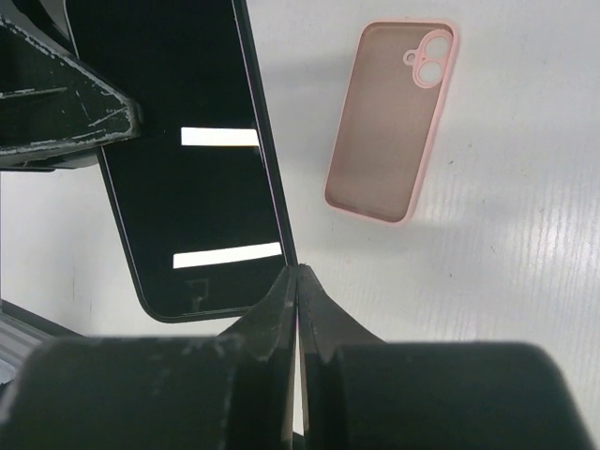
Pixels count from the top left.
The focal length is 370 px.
1. In this picture, how far from the camera is the pink phone case at pixel (x=386, y=122)?
It's about 11.2 inches away.
2. Measure the width of the pink phone case at pixel (x=386, y=122) from the image.
Somewhere near 3.0 inches.
3. How long is the pink phone case at pixel (x=386, y=122) physically?
5.9 inches or so.
